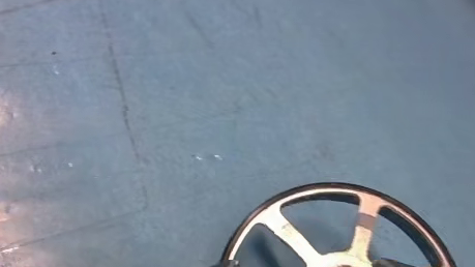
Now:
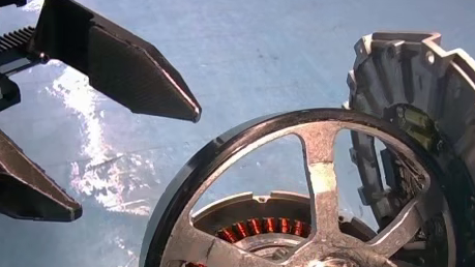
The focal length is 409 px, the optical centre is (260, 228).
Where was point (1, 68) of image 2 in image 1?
out of view
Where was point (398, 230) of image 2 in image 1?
moved
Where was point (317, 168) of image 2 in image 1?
moved
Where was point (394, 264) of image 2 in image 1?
on the gripper
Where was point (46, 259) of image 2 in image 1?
out of view
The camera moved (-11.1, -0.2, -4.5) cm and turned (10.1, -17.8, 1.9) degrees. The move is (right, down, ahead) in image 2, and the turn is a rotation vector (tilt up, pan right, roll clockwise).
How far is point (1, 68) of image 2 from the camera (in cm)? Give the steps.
Match in image 1: out of view, so can't triangulate
Depth ≈ 15.5 cm
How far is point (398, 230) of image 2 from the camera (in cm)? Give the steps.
Match in image 1: it moved, so can't triangulate
Depth ≈ 9.3 cm
